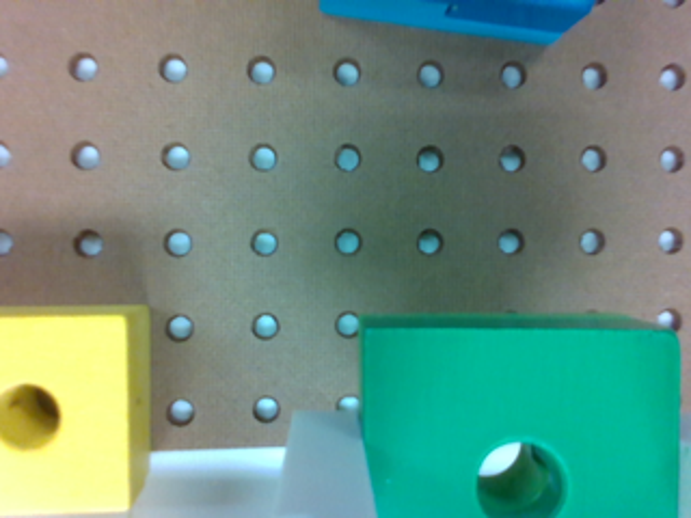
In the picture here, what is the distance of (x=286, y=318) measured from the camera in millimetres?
201

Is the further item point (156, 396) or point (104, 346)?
point (156, 396)

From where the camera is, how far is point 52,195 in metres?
0.193

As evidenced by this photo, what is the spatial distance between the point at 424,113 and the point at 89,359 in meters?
0.117

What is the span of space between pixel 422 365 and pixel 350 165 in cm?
9.1

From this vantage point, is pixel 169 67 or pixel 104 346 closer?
pixel 104 346

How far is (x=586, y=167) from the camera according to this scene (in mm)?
208

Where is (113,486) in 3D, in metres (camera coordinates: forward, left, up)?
(0.170, 0.060, -0.058)

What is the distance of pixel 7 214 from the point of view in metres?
0.193

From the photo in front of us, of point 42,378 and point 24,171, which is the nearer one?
point 42,378

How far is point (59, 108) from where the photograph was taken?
0.632 ft

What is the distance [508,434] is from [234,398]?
0.322 ft

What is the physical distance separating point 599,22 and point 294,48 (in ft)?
0.307

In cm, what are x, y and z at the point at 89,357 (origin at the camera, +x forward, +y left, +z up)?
(16.8, 6.5, -2.5)

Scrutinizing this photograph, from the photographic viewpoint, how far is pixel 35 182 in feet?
0.633

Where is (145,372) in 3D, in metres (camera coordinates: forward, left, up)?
(0.192, 0.058, -0.033)

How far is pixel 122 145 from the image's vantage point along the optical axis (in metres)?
0.194

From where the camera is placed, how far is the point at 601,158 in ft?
0.680

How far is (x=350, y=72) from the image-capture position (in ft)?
0.659

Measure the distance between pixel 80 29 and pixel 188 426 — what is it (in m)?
0.120

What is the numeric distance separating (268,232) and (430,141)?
0.185ft
